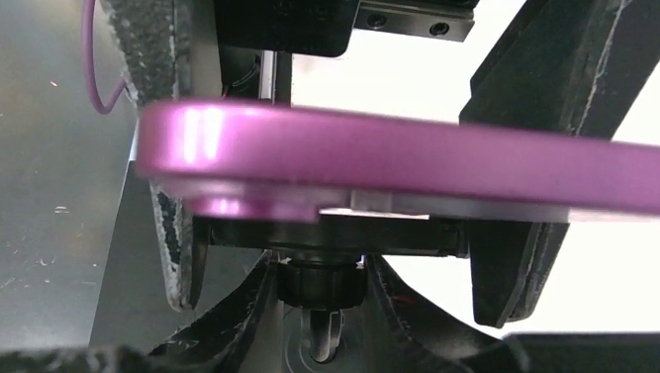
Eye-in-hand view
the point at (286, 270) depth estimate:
12.9 centimetres
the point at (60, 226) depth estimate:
35.7 centimetres
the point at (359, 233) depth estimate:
12.5 centimetres
